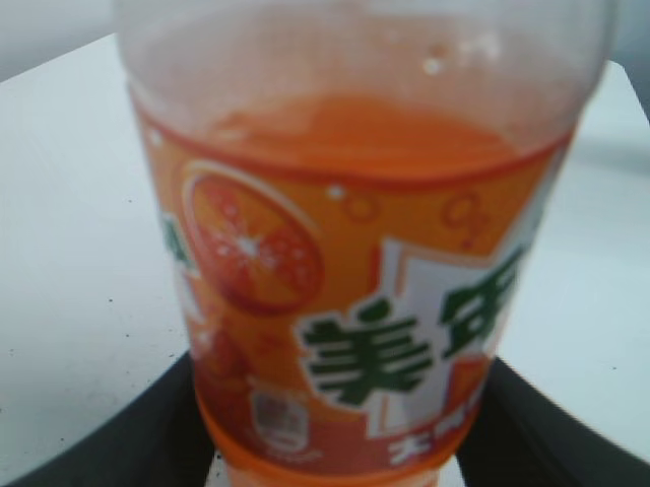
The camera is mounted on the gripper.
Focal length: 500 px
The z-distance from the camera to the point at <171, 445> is 8.5 cm.
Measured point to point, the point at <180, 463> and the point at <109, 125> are 33.5 cm apart.
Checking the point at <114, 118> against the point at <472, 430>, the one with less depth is the point at <472, 430>.
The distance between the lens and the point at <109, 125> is 37.3 cm.
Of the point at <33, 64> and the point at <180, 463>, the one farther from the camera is the point at <33, 64>.
